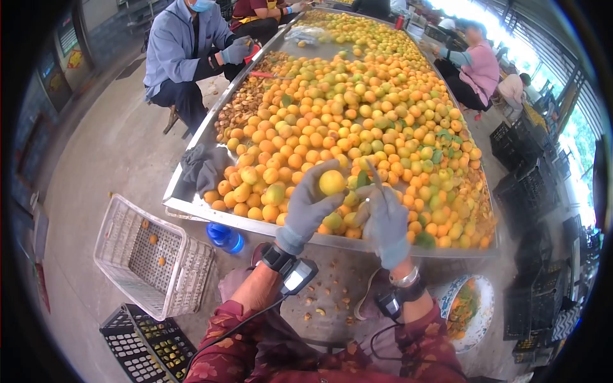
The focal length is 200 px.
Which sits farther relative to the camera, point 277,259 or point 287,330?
point 287,330

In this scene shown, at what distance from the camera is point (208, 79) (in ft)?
4.49

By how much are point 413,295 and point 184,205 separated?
52.2cm

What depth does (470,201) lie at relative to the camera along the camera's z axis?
0.48 m

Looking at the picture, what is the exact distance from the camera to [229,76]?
0.99 metres

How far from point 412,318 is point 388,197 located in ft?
0.80

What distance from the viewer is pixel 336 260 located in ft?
2.62

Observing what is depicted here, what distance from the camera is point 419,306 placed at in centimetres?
25.4

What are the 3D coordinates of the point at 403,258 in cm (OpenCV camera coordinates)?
(14.9, 11.8, 27.3)

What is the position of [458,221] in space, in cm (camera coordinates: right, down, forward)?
(44.6, 11.0, 45.9)

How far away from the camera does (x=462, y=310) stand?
0.44 meters

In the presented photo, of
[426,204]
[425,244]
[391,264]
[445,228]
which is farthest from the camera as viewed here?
[426,204]

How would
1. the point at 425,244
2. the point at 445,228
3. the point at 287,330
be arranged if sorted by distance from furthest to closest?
the point at 445,228
the point at 425,244
the point at 287,330

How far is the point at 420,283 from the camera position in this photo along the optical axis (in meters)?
0.26

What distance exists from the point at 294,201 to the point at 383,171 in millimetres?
316

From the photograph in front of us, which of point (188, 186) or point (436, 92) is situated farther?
point (436, 92)

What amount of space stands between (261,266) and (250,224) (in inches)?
5.16

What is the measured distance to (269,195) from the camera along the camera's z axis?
1.408ft

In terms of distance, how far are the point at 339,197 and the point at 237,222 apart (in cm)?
23.2

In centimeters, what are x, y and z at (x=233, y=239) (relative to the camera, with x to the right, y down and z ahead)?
(-28.7, 20.6, 67.3)

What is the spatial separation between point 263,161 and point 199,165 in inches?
6.85

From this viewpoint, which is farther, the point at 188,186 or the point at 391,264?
the point at 188,186

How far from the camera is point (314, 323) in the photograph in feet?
2.18
